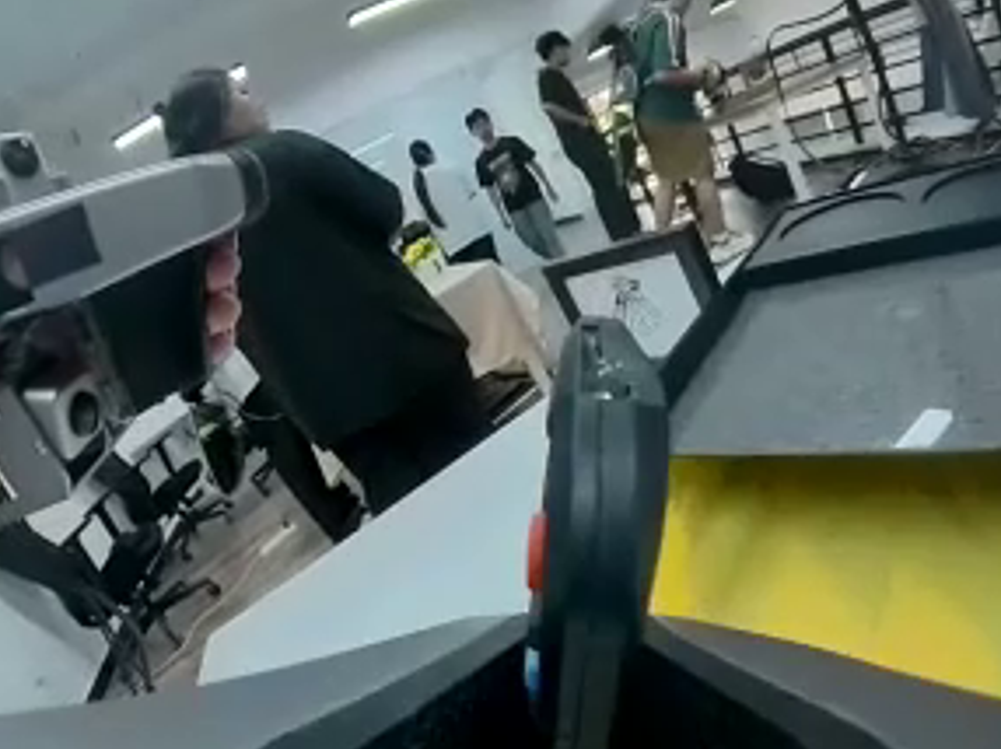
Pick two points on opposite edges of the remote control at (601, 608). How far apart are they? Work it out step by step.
Actual size ≈ 1.6 cm
Opposite edges: (534, 602), (645, 613)
Apparent size = √((645 − 534)² + (613 − 602)²) = 112 px
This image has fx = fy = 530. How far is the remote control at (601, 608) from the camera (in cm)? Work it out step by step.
Depth = focal length × actual size ÷ apparent size = 530 × 1.6 ÷ 112 = 7.6 cm
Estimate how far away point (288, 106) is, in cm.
482.7
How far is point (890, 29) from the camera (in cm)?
310.6
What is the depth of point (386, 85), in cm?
518.7
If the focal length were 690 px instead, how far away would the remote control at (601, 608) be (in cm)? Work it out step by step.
Depth = focal length × actual size ÷ apparent size = 690 × 1.6 ÷ 112 = 9.9 cm
